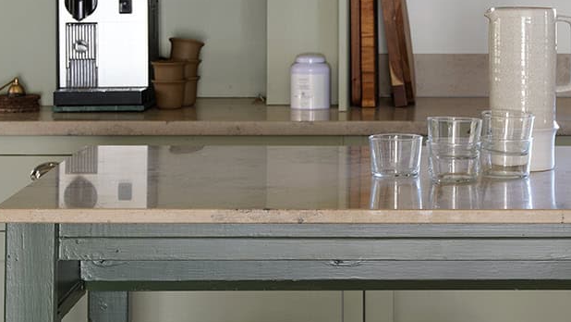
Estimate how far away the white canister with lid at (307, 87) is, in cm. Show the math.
Edge pixels: (309, 53), (309, 113)
Physical span ≈ 14.1 cm
Apparent span = 113 - 53 = 60 px
Focal length ≈ 1820 px
Distance from the camera = focal length · physical span / apparent span = 1820 · 14.1 / 60 = 427.7 cm
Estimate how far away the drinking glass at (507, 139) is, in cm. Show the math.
Edge pixels: (507, 110), (507, 177)
Physical span ≈ 10.3 cm
Apparent span = 177 - 110 = 67 px
Distance from the camera = focal length · physical span / apparent span = 1820 · 10.3 / 67 = 279.8 cm
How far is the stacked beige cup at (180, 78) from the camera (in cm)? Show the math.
Edge pixels: (179, 36), (170, 109)
Physical span ≈ 17.8 cm
Apparent span = √((179 - 170)² + (109 - 36)²) = 74 px
Distance from the camera = focal length · physical span / apparent span = 1820 · 17.8 / 74 = 437.8 cm
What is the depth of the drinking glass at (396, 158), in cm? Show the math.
Edge pixels: (369, 154), (422, 154)
Physical span ≈ 7.9 cm
Apparent span = 422 - 369 = 53 px
Distance from the camera = focal length · physical span / apparent span = 1820 · 7.9 / 53 = 271.3 cm
